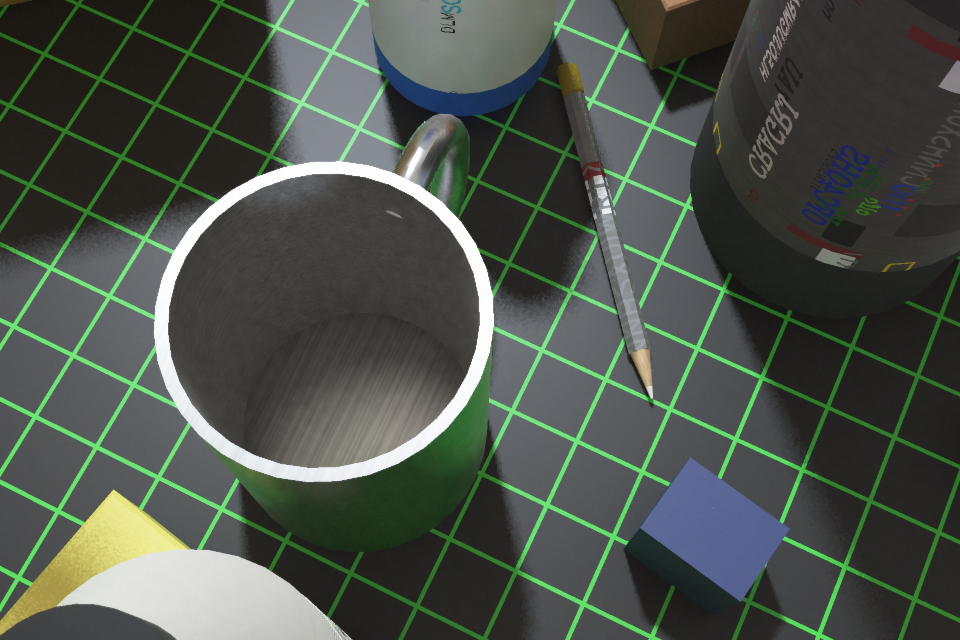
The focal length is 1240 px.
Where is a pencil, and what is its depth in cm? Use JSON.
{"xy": [606, 222], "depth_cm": 38.6}
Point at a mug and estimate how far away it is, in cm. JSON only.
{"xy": [338, 341], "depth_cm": 37.5}
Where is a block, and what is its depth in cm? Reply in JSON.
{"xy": [706, 539], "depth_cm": 32.4}
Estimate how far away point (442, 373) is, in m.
0.372
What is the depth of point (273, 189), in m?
0.288
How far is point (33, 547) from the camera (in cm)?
35.9
